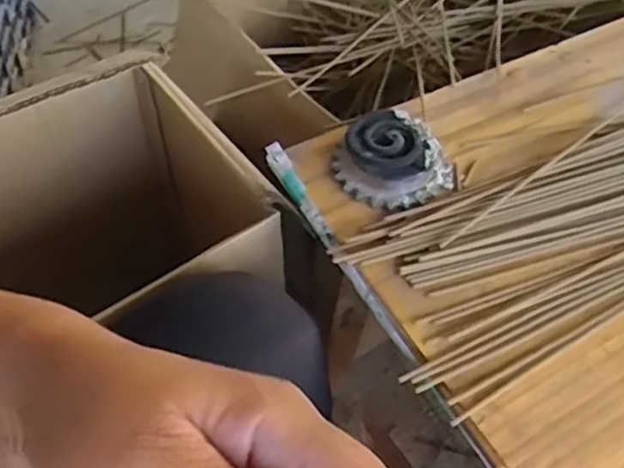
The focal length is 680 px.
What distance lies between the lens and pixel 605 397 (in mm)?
429

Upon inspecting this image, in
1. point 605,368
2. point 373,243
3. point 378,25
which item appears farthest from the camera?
point 378,25

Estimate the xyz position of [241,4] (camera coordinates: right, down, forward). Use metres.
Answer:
(-0.087, -0.282, 0.831)

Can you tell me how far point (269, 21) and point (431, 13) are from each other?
235mm

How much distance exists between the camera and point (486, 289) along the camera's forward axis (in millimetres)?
468

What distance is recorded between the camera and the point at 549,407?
42.4cm

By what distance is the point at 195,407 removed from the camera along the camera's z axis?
16.0 centimetres

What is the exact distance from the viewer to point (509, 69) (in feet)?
2.020

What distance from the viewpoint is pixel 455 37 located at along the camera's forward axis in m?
0.737

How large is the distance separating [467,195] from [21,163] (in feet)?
1.465

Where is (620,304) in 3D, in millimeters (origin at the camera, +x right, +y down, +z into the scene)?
(209, 47, 470)

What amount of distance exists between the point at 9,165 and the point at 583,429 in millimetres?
569

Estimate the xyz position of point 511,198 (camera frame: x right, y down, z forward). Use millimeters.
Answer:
(147, -26, 509)

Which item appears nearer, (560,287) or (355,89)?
(560,287)

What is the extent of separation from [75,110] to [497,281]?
438mm

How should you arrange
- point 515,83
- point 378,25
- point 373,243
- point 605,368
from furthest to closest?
point 378,25 > point 515,83 > point 373,243 > point 605,368

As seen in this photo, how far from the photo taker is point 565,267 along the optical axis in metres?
0.484

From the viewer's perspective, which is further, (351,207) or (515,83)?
(515,83)

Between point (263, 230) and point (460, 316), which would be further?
point (263, 230)

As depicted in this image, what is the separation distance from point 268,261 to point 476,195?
6.80 inches

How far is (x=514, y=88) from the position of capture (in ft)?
1.975

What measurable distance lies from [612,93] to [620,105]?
0.62 inches

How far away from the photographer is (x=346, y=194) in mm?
517
